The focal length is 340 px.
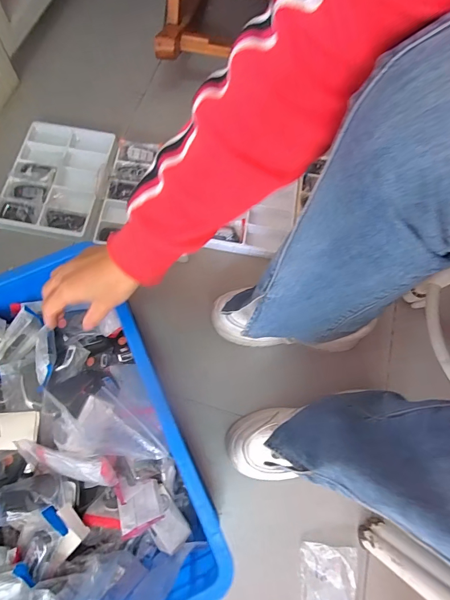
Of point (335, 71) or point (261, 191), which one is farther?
point (261, 191)

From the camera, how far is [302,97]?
246 millimetres

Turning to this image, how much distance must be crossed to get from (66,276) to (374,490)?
316 mm

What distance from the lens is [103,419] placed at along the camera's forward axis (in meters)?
0.417

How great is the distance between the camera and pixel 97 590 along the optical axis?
0.371 meters

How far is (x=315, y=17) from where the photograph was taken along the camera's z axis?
0.700 feet

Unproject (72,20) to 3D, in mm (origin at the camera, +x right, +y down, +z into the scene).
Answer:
(-353, -642, 763)

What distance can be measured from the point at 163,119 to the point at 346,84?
1.894ft

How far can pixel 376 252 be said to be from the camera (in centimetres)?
25.4

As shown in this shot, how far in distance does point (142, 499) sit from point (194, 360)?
237 mm

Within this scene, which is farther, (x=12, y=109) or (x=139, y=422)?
(x=12, y=109)

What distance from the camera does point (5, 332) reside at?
0.435 m

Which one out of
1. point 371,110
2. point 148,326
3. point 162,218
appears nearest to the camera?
point 371,110

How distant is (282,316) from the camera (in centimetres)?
42.7

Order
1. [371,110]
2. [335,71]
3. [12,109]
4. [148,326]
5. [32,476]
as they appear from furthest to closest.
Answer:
[12,109] > [148,326] > [32,476] > [335,71] > [371,110]

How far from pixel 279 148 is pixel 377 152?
101 mm

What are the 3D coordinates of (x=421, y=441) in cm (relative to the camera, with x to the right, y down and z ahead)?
(14.1, 10.3, 25.7)

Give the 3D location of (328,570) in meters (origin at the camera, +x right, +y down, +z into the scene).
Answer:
(0.140, 0.372, 0.480)

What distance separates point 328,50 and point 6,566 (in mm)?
554

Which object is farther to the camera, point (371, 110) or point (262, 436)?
point (262, 436)

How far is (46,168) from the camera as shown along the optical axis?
0.625m

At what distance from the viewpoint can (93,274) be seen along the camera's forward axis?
322 millimetres

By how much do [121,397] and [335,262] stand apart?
314mm
